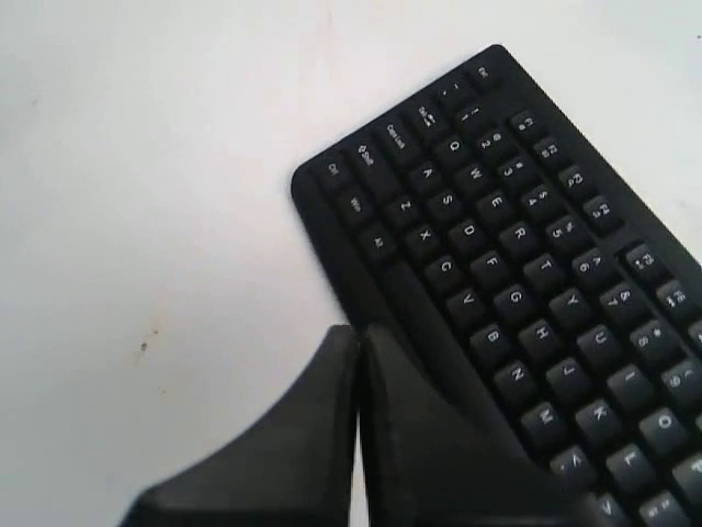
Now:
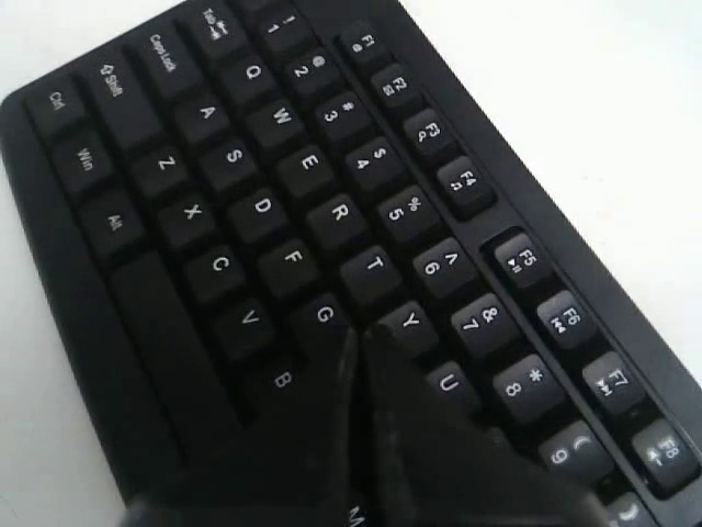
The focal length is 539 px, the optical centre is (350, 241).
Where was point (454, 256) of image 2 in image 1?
[598, 259]
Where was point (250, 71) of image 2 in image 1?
[452, 146]
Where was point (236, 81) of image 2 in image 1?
[444, 152]
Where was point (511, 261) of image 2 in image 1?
[637, 262]
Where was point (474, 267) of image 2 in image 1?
[612, 266]
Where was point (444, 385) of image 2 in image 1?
[598, 339]
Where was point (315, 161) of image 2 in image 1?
[500, 201]
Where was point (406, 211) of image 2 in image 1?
[564, 231]
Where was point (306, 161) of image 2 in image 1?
[494, 201]
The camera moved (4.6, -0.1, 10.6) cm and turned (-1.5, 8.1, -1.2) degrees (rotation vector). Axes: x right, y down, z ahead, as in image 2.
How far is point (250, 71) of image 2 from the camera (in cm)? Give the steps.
In image 1: (452, 146)
Lens distortion: small
Corrected for the turn = (452, 146) rotated by (1.5, -8.1, 1.2) degrees = (377, 134)
Parallax in x = 377 − 250 = 127 px
Pixels from centre = 377 − 350 = 27 px
Depth = (focal length × move right − pixels from centre × move ahead) ÷ parallax = (539 × 4.6 − 27 × 10.6) ÷ 127 = (2479.4 − 286.2) ÷ 127 = 2193.2 ÷ 127 = 17.3 cm
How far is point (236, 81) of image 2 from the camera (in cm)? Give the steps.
In image 1: (444, 152)
Lens distortion: small
Corrected for the turn = (444, 152) rotated by (1.5, -8.1, 1.2) degrees = (369, 140)
Parallax in x = 369 − 236 = 133 px
Pixels from centre = 369 − 350 = 19 px
Depth = (focal length × move right − pixels from centre × move ahead) ÷ parallax = (539 × 4.6 − 19 × 10.6) ÷ 133 = (2479.4 − 201.4) ÷ 133 = 2278 ÷ 133 = 17.1 cm
